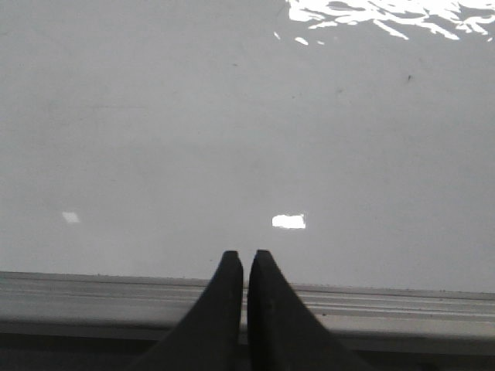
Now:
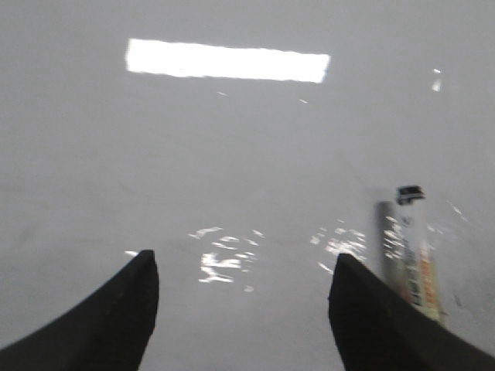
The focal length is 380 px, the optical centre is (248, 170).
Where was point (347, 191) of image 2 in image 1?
out of view
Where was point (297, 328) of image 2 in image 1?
out of view
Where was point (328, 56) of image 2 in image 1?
out of view
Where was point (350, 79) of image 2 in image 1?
out of view
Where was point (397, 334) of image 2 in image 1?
on the gripper
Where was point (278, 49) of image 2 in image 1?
out of view
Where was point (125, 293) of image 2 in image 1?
on the gripper
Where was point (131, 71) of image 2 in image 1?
out of view
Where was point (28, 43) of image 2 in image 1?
out of view
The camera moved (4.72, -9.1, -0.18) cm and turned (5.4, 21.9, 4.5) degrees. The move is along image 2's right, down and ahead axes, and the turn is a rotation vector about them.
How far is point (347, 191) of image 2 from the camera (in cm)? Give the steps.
Match in image 1: out of view, so can't triangulate
Depth ≈ 23.7 cm
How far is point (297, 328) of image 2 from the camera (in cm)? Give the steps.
Match in image 1: out of view, so can't triangulate
Depth ≈ 21.0 cm
